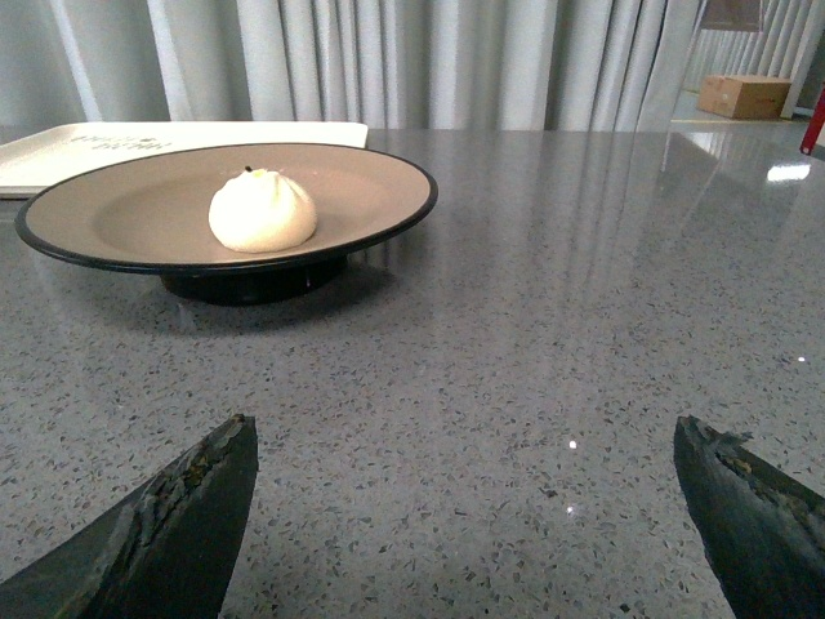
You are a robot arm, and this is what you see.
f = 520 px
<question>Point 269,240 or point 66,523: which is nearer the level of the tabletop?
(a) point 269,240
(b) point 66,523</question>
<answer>(b)</answer>
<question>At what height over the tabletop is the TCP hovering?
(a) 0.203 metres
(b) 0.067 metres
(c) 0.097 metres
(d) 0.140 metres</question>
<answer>(b)</answer>
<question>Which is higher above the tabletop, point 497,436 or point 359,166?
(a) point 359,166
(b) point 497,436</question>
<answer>(a)</answer>
